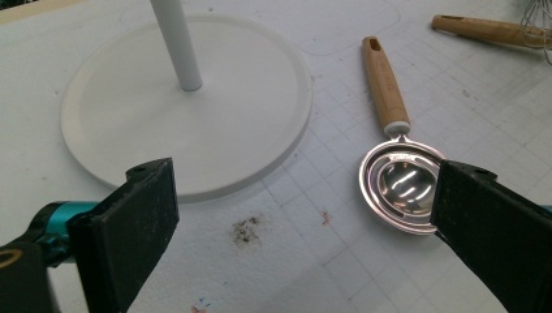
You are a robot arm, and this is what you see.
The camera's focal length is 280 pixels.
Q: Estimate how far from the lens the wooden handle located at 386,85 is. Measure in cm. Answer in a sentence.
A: Relative to the camera, the wooden handle located at 386,85 sits at a depth of 24.0 centimeters.
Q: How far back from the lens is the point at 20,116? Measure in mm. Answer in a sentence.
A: The estimated depth of the point at 20,116 from the camera is 236 millimeters.
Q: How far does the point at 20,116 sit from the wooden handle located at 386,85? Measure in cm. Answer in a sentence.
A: The wooden handle located at 386,85 and the point at 20,116 sit about 31.1 centimeters from each other.
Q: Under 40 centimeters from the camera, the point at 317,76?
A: yes
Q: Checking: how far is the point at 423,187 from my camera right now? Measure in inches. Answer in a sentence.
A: In this image, the depth of the point at 423,187 is roughly 7.9 inches.
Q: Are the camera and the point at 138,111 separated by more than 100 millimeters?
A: yes
